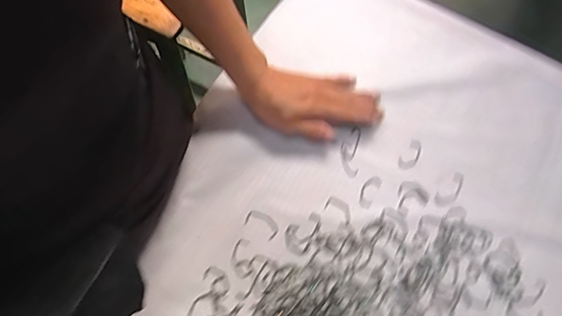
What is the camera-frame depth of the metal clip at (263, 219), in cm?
43.9
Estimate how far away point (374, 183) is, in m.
0.46
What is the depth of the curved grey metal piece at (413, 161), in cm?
47.3
